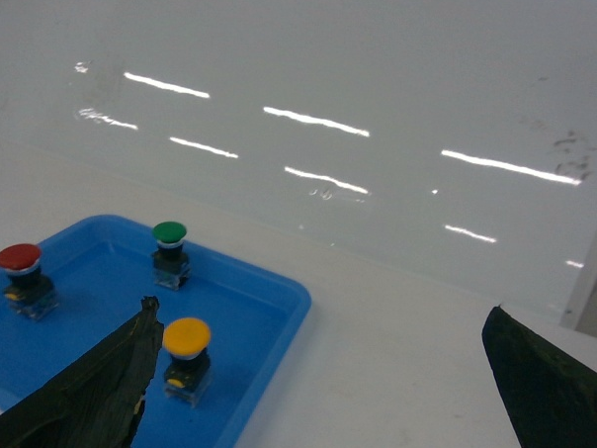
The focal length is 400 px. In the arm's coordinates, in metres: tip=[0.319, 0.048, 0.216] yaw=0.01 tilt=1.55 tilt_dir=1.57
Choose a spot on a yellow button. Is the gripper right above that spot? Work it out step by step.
Yellow button: pixel (186, 358)
Where the gripper would land: below the image
Offset right in the image ≈ -0.067 m
Offset up in the image ≈ 0.139 m
Image right, in the arm's axes = (cos(yaw), sin(yaw)) = (cos(0.01), sin(0.01)) = (1.000, 0.010)
Image up, in the arm's axes = (-sin(yaw), cos(yaw)) = (-0.010, 1.000)
Move = offset right × image right + offset up × image up = -0.067 × (1.000, 0.010) + 0.139 × (-0.010, 1.000) = (-0.068, 0.138) m
Target = tip + move = (0.319, 0.048) + (-0.068, 0.138) = (0.251, 0.186) m
Length of the move = √((-0.068)² + 0.138²) = 0.154 m
Lined up (within 0.02 m)? 0.154 ≥ 0.02, so no
